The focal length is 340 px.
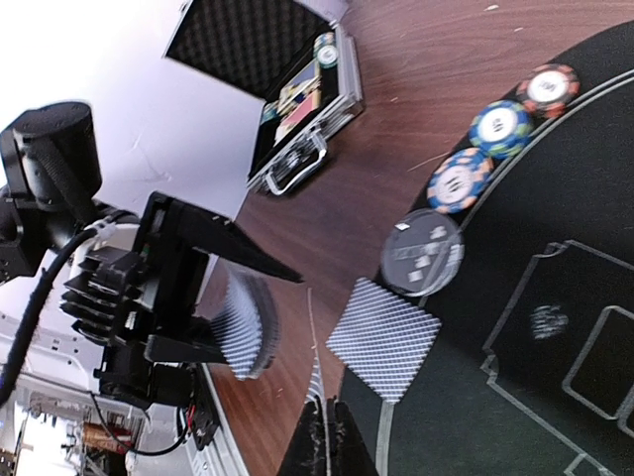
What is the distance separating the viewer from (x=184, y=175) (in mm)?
563

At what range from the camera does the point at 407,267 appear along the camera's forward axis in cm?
22.2

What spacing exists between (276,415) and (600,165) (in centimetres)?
32.3

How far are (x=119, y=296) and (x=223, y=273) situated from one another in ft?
1.354

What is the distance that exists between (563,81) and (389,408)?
237 millimetres

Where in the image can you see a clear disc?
(423,253)

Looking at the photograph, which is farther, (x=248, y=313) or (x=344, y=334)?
(x=344, y=334)

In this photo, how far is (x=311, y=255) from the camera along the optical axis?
0.337 metres

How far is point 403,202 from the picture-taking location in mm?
259

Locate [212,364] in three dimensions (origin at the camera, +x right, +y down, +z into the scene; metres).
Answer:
(-0.155, 0.182, 0.436)

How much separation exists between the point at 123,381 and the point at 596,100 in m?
0.533

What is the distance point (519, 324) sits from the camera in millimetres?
152

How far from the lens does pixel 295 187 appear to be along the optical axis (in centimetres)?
41.7

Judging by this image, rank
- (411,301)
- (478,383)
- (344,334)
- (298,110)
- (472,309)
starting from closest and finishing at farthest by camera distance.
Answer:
(478,383) → (472,309) → (411,301) → (344,334) → (298,110)

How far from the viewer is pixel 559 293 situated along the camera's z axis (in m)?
0.140

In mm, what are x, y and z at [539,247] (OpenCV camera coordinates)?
(119, 6, 157)

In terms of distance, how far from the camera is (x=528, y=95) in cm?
17.8

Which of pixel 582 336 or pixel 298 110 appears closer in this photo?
pixel 582 336

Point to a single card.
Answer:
(315, 381)
